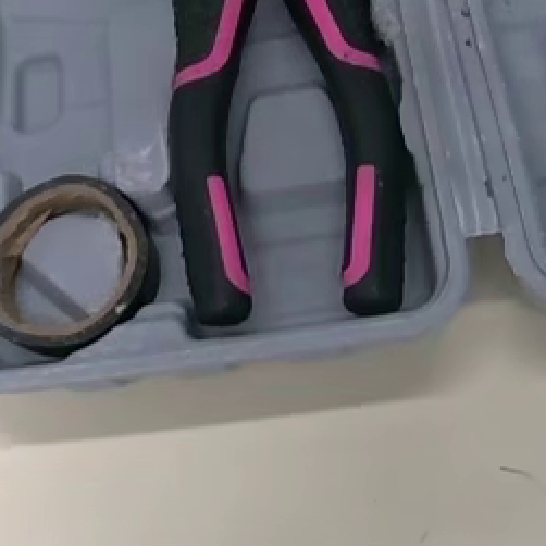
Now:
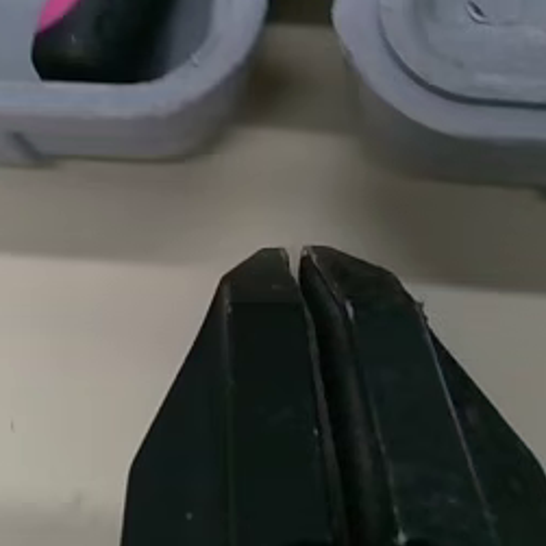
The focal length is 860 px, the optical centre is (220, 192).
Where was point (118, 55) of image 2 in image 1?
[393, 294]
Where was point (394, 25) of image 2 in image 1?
[540, 254]
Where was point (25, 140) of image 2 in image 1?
[353, 349]
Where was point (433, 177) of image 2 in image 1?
out of view
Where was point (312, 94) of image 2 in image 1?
[490, 282]
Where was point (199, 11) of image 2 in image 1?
[419, 252]
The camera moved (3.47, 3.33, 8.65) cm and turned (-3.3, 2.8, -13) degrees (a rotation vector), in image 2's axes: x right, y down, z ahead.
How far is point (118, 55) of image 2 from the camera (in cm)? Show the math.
Same point in image 1: (393, 294)
Lens distortion: small
Corrected for the turn = (393, 294) rotated by (3.3, -2.8, 13) degrees = (328, 275)
Disparity in y = 275 - 55 = 220 px
Pixels from centre = 275 - 192 = 83 px
Depth = (focal length * move down - pixels from centre * move ahead) / disparity = (860 * 3.33 - 83 * 8.65) / 220 = (2863.8 - 717.95) / 220 = 2145.85 / 220 = 9.8 cm
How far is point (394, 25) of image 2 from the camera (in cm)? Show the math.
Same point in image 1: (540, 254)
Lens distortion: small
Corrected for the turn = (540, 254) rotated by (3.3, -2.8, 13) degrees = (476, 268)
Disparity in y = 268 - 25 = 243 px
Pixels from centre = 268 - 192 = 76 px
Depth = (focal length * move down - pixels from centre * move ahead) / disparity = (860 * 3.33 - 76 * 8.65) / 243 = (2863.8 - 657.4) / 243 = 2206.4 / 243 = 9.1 cm
